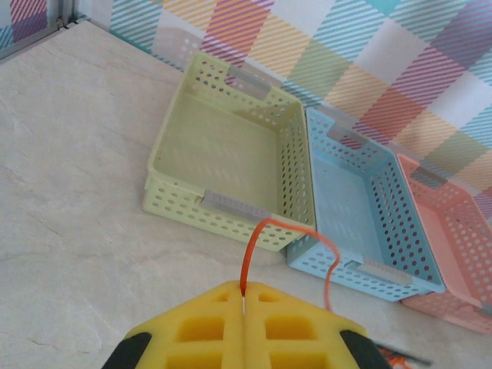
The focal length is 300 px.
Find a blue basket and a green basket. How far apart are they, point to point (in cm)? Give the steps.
Blue basket: at (366, 213), depth ≈ 56.2 cm
Green basket: at (229, 168), depth ≈ 47.2 cm
Difference in the image plane ≈ 26.3 cm
Depth difference = 56.2 − 47.2 = 9.0 cm
Total distance = √(difference in the image plane² + depth difference²) = √(26.3² + 9.0²) = 27.8 cm
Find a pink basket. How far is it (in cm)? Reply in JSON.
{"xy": [458, 234], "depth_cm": 61.9}
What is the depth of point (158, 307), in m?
0.31
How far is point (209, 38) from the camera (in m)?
0.56
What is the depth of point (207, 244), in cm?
37.6
